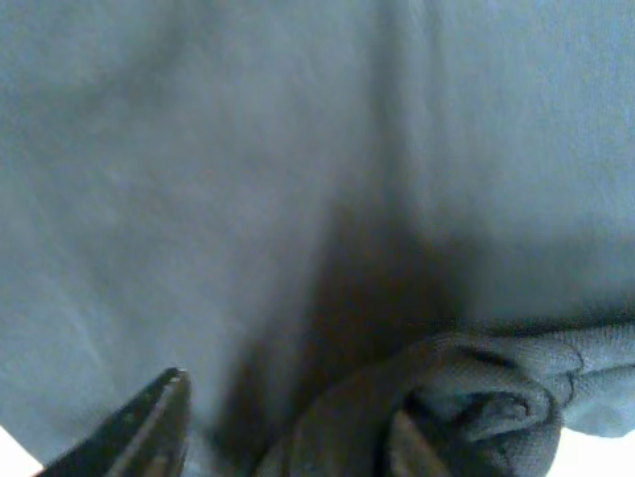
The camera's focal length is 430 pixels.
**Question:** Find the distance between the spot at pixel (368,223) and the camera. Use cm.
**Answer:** That's 14.0 centimetres.

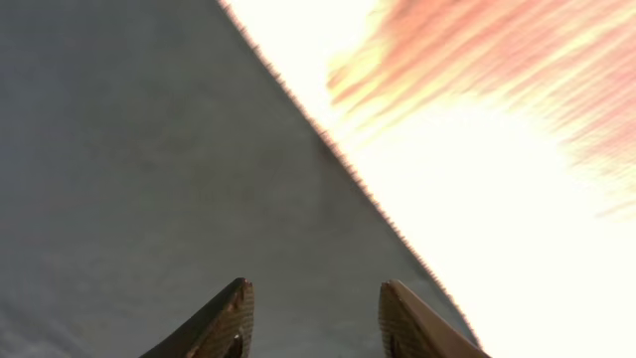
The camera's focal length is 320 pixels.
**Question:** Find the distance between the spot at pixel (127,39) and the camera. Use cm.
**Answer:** That's 16.3 centimetres.

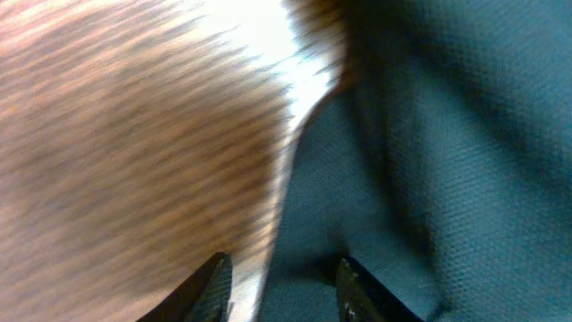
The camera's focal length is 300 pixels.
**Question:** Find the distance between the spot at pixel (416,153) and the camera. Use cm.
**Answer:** That's 8.9 centimetres.

